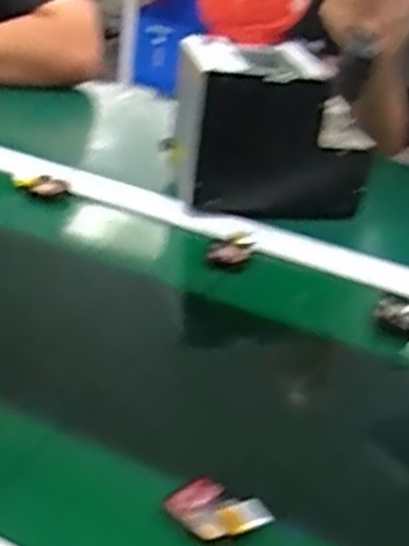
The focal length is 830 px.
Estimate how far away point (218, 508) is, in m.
0.464
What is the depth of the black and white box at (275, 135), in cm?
83.6
